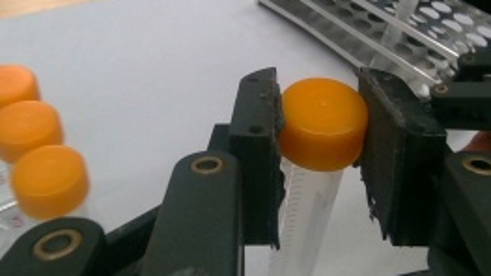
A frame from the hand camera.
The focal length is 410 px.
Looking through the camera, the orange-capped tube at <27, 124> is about 134 millimeters away.
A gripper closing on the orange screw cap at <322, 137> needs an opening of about 19 millimeters.
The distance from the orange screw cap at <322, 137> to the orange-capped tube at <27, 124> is 102 millimeters.
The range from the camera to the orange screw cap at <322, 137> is 93 millimeters.
